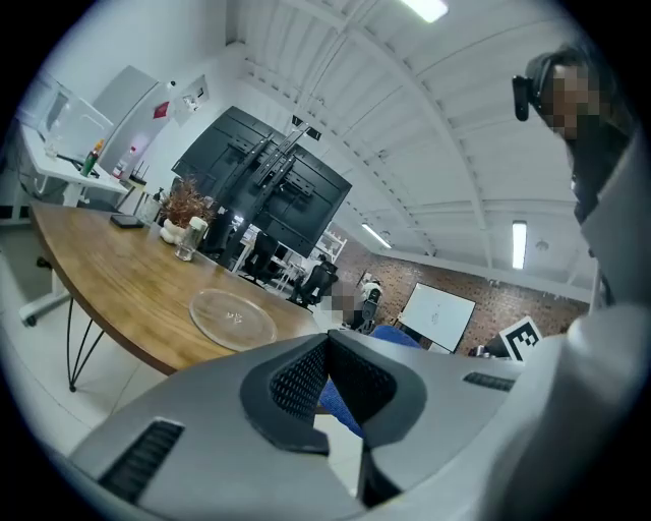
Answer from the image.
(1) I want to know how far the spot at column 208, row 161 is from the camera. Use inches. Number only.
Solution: 31.2
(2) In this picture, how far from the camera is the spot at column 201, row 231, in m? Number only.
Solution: 0.472
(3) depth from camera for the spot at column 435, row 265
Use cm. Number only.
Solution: 367.3
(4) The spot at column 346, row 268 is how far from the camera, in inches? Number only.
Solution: 193.5
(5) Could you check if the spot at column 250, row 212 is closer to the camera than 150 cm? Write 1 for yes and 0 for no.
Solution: 1
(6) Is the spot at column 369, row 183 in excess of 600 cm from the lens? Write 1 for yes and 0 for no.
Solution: 0
